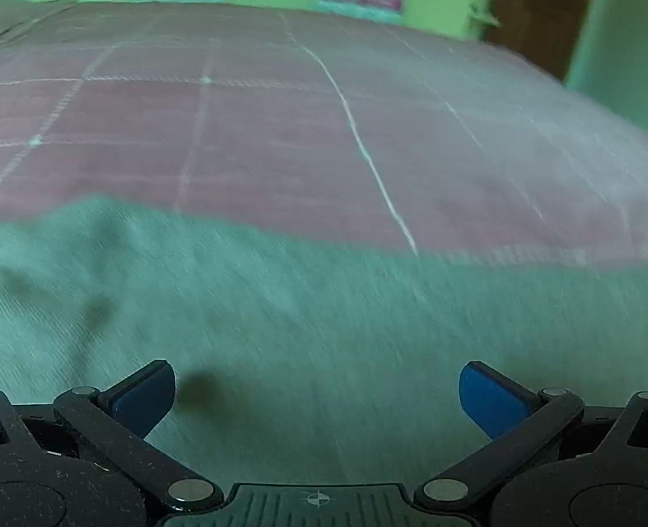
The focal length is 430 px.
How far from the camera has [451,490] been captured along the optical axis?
0.062 meters

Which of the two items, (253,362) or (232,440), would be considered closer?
(232,440)

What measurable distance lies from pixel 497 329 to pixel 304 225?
136mm

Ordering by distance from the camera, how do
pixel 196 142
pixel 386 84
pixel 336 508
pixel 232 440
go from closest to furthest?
pixel 336 508 < pixel 232 440 < pixel 196 142 < pixel 386 84

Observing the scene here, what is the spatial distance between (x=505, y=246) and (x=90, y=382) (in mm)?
274

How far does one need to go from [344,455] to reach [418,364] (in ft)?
0.194

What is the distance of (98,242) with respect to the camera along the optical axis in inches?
7.83

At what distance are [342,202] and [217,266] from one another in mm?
128

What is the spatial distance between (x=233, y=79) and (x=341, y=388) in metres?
0.415

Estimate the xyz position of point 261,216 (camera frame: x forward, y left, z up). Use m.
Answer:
(0.280, 0.040, 0.031)

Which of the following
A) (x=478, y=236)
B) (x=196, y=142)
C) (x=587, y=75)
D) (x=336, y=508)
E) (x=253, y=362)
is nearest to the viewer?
(x=336, y=508)

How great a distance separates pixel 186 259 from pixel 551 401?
0.174m

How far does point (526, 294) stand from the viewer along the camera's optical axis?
244 mm

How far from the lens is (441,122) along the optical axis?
0.488m

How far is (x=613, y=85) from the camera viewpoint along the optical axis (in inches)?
88.08

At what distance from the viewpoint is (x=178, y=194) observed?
28.4 centimetres

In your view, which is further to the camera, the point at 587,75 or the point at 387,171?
the point at 587,75

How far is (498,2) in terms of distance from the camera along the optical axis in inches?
82.33

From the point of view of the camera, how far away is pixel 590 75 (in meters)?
2.418

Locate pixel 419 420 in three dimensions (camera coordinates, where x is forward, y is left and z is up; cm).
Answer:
(16.8, -3.9, -6.4)

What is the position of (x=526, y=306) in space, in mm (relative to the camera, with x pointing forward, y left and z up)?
(235, -118, -25)

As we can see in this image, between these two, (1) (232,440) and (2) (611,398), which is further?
(2) (611,398)

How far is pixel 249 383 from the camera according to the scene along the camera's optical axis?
0.169 meters
